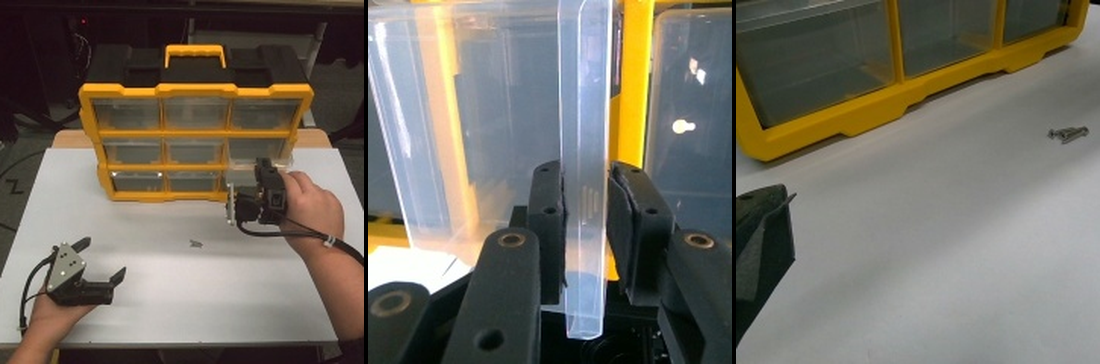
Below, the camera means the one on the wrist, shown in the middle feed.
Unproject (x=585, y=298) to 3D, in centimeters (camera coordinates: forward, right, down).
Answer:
(11.3, 1.2, 4.0)

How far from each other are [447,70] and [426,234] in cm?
9.3

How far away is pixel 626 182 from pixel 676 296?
35 mm

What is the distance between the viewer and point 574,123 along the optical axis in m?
0.10

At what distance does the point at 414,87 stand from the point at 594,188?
0.11 metres

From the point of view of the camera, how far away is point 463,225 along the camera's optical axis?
0.626ft

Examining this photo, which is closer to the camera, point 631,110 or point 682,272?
point 682,272

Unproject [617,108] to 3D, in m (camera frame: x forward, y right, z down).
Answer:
(0.150, 0.031, -0.034)

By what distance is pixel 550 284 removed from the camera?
0.273 ft

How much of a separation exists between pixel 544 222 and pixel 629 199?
0.02 m

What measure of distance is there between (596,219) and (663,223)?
0.093ft

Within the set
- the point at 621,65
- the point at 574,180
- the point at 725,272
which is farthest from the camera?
the point at 621,65

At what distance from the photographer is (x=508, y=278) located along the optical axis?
0.06 m

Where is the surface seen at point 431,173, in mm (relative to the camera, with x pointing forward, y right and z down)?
(180, -64, -5)

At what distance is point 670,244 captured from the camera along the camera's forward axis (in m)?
0.07

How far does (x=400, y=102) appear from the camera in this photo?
159mm

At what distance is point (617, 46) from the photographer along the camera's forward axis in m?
0.14

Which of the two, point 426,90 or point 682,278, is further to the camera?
point 426,90

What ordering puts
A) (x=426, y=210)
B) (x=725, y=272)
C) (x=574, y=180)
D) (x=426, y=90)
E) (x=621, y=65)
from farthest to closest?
(x=426, y=210) > (x=426, y=90) > (x=621, y=65) > (x=574, y=180) > (x=725, y=272)

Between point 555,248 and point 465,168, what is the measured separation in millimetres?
112

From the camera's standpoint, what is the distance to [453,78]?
16.1 cm

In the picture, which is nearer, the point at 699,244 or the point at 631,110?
the point at 699,244

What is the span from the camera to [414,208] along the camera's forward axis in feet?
0.61
